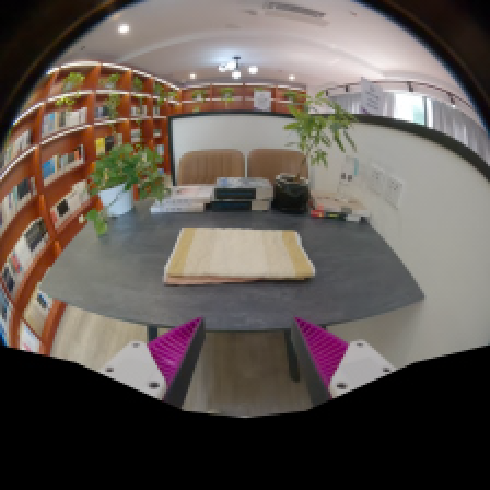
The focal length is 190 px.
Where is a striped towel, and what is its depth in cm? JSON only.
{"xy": [239, 254], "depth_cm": 44.8}
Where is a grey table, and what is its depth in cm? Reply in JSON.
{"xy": [132, 281], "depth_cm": 38.4}
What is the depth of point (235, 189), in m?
0.64
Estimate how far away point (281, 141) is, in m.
1.49
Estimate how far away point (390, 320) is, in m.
0.43
